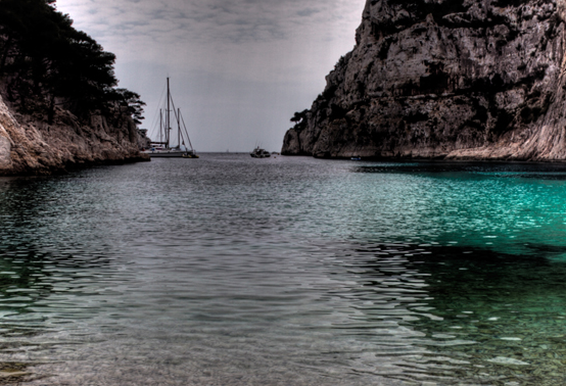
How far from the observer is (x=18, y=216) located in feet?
72.4

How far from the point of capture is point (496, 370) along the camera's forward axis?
6686mm

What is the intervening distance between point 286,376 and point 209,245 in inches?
407

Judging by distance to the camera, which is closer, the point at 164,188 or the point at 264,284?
the point at 264,284

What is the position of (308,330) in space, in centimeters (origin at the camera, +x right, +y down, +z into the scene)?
(35, 191, 847)

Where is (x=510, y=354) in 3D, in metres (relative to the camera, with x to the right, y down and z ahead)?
(2.70, 1.92, 7.26)

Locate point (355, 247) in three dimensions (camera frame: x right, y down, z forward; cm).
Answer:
(196, 149, 1654)

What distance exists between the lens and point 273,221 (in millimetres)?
22589

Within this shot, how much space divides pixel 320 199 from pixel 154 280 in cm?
2145

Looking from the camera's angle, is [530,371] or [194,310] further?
[194,310]

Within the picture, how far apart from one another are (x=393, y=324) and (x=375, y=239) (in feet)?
30.5

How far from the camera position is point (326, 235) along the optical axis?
18924 millimetres

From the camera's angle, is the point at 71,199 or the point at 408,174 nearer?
the point at 71,199

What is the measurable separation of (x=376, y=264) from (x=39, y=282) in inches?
284

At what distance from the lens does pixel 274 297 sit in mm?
10518

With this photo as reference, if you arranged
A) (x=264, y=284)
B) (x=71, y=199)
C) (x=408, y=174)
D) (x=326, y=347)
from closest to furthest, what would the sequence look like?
(x=326, y=347), (x=264, y=284), (x=71, y=199), (x=408, y=174)

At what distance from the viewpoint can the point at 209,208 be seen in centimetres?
2755

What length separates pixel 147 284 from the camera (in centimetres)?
1159

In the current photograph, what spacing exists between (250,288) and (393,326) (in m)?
3.32

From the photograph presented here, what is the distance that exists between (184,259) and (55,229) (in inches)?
281

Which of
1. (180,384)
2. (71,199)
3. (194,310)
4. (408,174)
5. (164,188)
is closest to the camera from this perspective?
(180,384)

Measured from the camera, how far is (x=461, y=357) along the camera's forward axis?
7180mm

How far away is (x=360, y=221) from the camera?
22.8m
